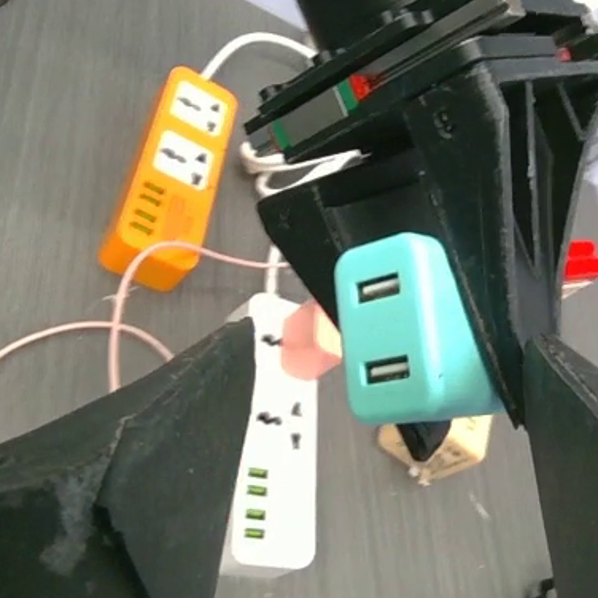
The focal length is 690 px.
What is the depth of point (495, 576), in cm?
48.5
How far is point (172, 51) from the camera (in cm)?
52.1
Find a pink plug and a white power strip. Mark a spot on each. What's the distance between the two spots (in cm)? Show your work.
Pink plug: pixel (309, 345), depth ≈ 39.4 cm
White power strip: pixel (271, 525), depth ≈ 36.0 cm
Difference across the image ≈ 9.2 cm
Depth difference = 39.4 − 36.0 = 3.4 cm
Straight-line distance = √(difference across the image² + depth difference²) = √(9.2² + 3.4²) = 9.8 cm
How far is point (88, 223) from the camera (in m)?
0.407
